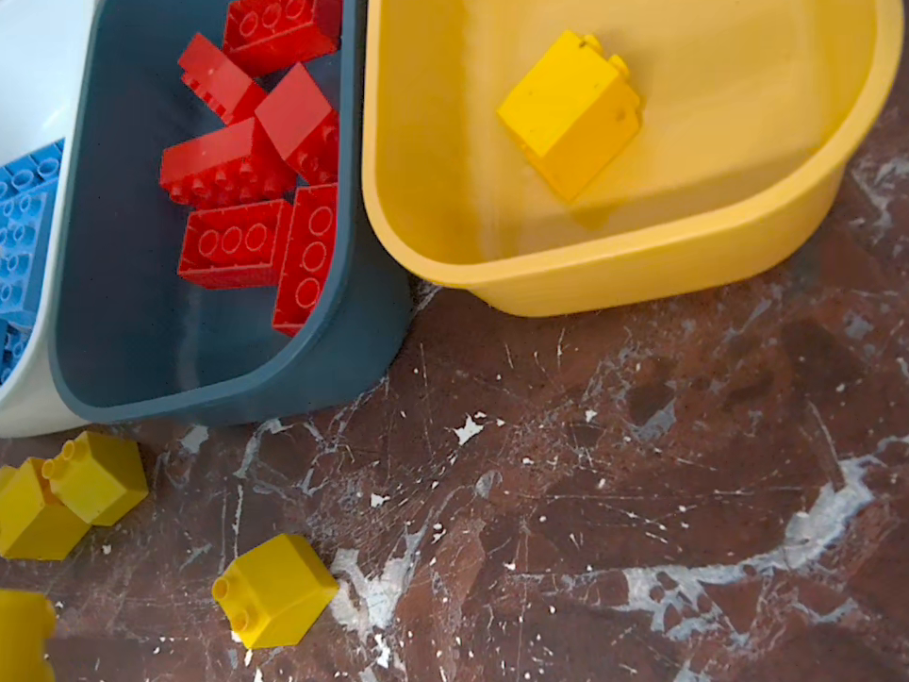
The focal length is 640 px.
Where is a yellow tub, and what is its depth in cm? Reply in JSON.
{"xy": [742, 31], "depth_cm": 24.6}
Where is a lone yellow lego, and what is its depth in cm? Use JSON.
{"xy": [275, 590], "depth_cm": 25.8}
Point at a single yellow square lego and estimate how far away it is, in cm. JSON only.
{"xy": [567, 109], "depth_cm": 23.3}
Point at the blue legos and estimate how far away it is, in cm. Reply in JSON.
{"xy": [13, 239], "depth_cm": 34.7}
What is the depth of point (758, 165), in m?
0.232
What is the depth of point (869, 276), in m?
0.212
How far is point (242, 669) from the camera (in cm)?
28.6
